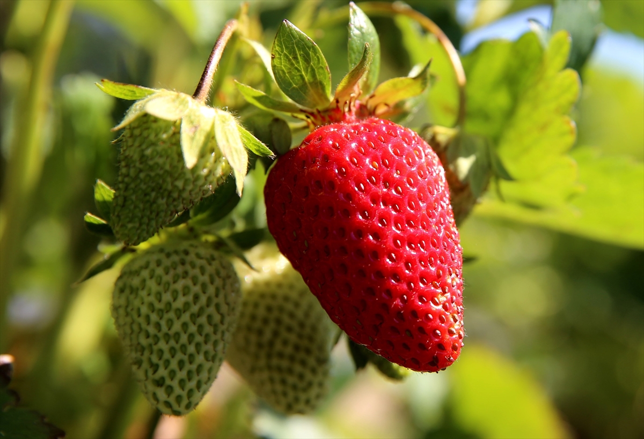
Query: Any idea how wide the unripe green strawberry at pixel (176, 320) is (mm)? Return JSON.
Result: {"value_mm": 20}
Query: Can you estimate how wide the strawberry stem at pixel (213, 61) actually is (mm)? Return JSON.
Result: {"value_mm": 2}
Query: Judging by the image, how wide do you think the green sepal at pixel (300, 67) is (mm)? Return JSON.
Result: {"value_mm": 9}
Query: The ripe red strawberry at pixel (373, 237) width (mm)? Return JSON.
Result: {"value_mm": 25}
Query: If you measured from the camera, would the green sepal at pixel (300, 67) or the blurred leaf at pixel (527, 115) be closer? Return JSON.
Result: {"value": "green sepal"}
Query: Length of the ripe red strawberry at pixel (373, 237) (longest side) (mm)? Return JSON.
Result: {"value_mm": 42}
